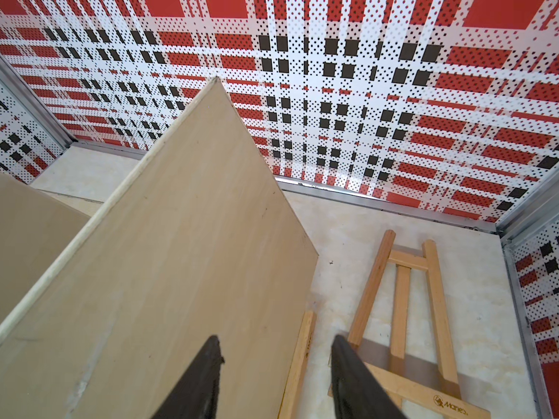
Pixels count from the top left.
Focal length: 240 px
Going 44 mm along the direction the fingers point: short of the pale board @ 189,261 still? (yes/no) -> yes
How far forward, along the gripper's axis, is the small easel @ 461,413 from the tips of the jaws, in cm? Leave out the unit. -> 10.1
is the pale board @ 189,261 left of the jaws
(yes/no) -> yes
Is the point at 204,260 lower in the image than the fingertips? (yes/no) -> no
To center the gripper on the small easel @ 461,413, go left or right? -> right
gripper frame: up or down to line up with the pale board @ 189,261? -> down
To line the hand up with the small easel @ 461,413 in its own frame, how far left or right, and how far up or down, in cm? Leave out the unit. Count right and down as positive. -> (22.8, 24.6)
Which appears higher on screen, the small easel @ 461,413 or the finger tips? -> the finger tips
